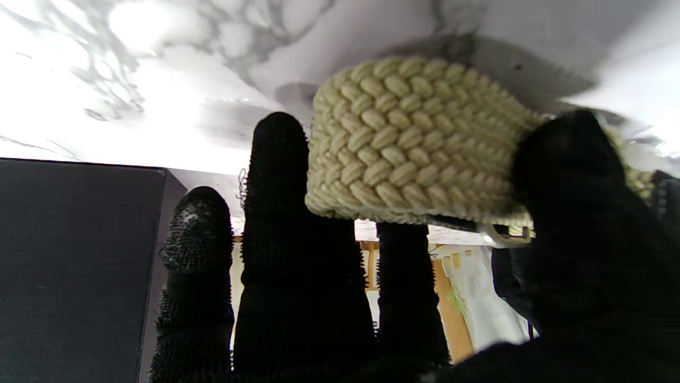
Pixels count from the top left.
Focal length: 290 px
Checking: how far is the braided roll near (414,143) from my camera right now in millimeters? No need to be exact. -> About 60 mm.
Based on this photo, what's the distance between the braided roll near (414,143) and the box wall near (75,266) in millimeters? No need to be exact. -> About 166 mm.
Depth reading at the spot at pixel (639,113) in millimeters? No need to be exact. -> About 99 mm.
farther from camera: the box wall near (75,266) or the spot at pixel (413,168)? -> The box wall near (75,266).
Relative to the camera, is the spot at pixel (197,155) farther off than the spot at pixel (263,265)? -> Yes.
How far into the scene is the spot at pixel (279,46), counting from the camera in millimeters? No need to be exact. -> About 69 mm.
I'm trying to figure out if the spot at pixel (308,93) or the spot at pixel (385,108) is closer to the camera. Which? -> The spot at pixel (385,108).
